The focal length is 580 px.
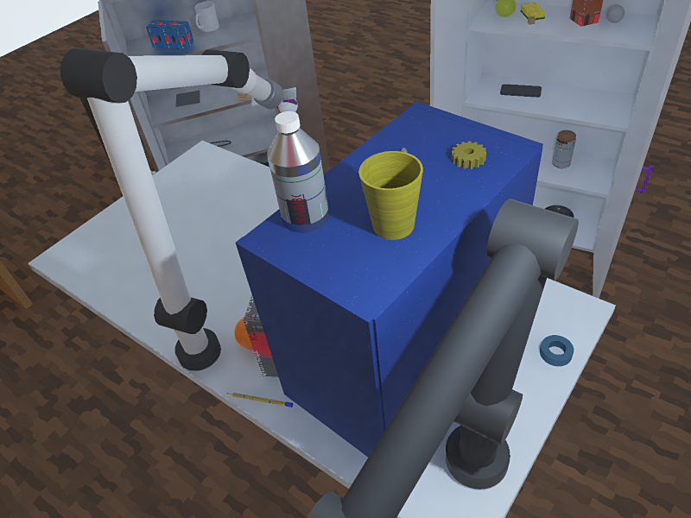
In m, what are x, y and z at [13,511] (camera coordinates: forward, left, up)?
(1.938, 1.109, -0.843)

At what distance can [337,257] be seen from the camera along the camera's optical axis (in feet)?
2.582

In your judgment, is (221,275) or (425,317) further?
(221,275)

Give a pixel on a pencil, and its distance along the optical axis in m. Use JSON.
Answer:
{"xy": [261, 399], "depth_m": 1.105}

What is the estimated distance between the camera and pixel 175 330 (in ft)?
3.646

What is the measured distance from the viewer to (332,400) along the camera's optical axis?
957 mm

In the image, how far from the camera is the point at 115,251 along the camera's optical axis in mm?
1452

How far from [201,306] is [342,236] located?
1.351 feet

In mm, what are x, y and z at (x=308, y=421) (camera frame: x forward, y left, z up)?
(1071, 68, -300)

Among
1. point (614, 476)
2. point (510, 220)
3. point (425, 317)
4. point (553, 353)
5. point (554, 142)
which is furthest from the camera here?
point (554, 142)

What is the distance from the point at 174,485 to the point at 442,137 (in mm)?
1563

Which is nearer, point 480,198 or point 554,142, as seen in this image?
point 480,198

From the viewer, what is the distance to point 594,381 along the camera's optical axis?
6.785ft

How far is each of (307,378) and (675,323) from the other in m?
1.804

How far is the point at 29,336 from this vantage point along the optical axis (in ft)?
8.114

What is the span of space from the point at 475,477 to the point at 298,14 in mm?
1975

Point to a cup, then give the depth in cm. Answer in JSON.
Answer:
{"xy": [391, 202], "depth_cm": 74.0}

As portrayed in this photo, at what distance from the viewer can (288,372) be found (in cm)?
101.8

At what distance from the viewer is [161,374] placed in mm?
2270

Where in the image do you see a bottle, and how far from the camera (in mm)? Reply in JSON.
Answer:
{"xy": [297, 176], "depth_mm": 757}
